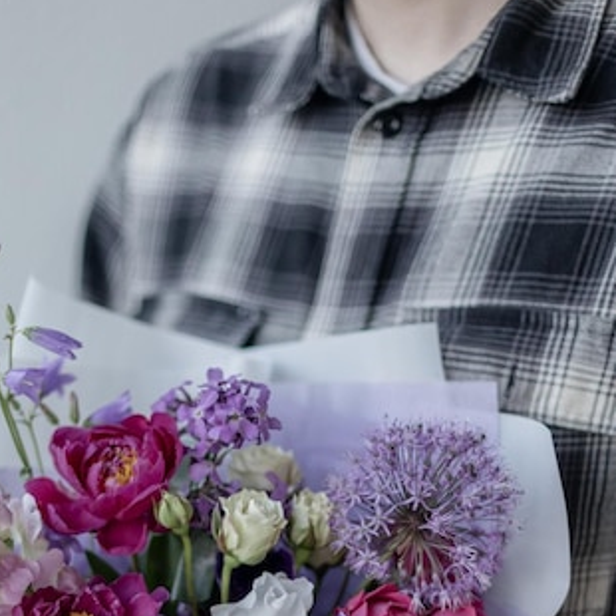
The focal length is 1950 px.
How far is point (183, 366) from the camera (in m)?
1.18
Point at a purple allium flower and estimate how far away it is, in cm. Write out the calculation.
Location: (426, 511)
Edges: (370, 436), (483, 591)
Size in pixels = √((483 - 370)² + (591 - 436)²) = 192 px
Actual size ≈ 10.1 cm
Depth = focal length × actual size / size in pixels = 1950 × 10.1 / 192 = 102.6 cm
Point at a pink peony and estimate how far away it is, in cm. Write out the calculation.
Location: (110, 479)
Edges: (50, 527), (175, 426)
Size in pixels = √((175 - 50)² + (527 - 426)²) = 161 px
Actual size ≈ 8.4 cm
Depth = focal length × actual size / size in pixels = 1950 × 8.4 / 161 = 101.7 cm
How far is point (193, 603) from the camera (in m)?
1.05
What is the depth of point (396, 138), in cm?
124.8
